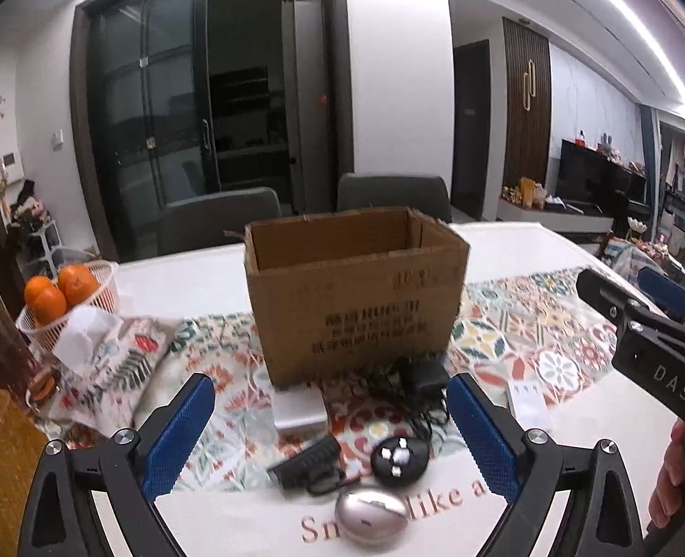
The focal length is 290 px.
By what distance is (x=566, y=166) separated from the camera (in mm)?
2324

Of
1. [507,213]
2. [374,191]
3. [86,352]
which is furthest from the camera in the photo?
[507,213]

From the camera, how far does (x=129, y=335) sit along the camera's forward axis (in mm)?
305

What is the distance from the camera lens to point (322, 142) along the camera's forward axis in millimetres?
1547

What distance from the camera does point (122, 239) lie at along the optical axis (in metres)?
1.43

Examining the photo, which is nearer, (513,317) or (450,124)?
(513,317)

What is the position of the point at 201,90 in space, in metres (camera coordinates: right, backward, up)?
(-0.706, -1.149, 0.985)

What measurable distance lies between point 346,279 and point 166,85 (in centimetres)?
161.0

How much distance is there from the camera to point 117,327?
30.4 cm

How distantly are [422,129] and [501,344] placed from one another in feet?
4.57

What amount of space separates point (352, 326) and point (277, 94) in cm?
177.0

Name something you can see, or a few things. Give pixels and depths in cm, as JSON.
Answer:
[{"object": "white charger", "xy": [529, 399], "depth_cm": 26.3}, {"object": "round black remote", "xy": [399, 454], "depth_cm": 21.9}, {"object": "open cardboard box", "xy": [358, 294], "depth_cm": 27.9}, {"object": "floral tissue pouch", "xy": [110, 356], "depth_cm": 26.5}, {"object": "pinkish oval case", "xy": [371, 518], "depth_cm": 16.7}, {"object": "white square case", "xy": [298, 411], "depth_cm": 26.8}]

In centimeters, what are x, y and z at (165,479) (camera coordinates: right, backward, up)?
(-5.0, -5.8, -5.7)

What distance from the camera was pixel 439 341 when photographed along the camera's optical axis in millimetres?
348

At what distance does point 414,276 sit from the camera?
28.5 cm

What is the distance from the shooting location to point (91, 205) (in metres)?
1.18

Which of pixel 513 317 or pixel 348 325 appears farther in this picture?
pixel 513 317

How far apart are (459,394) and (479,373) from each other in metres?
0.27
